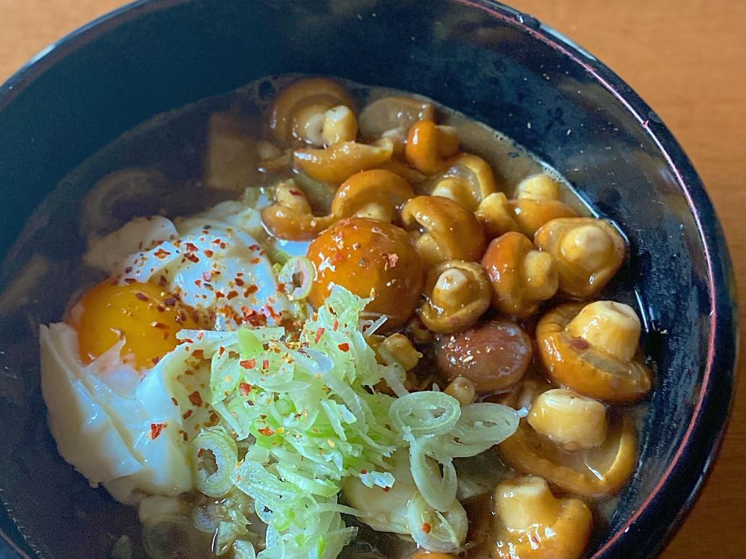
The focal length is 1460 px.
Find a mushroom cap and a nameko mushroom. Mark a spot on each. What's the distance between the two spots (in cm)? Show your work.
Mushroom cap: pixel (576, 464), depth ≈ 32.8 cm
Nameko mushroom: pixel (595, 350), depth ≈ 32.6 cm
Gap across the image ≈ 2.6 cm
Depth gap = 32.8 - 32.6 = 0.2 cm
Total distance = √(gap across the image² + depth gap²) = √(2.6² + 0.2²) = 2.6 cm
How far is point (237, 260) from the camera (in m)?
0.354
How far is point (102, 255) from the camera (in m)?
0.359
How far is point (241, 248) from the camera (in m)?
0.356
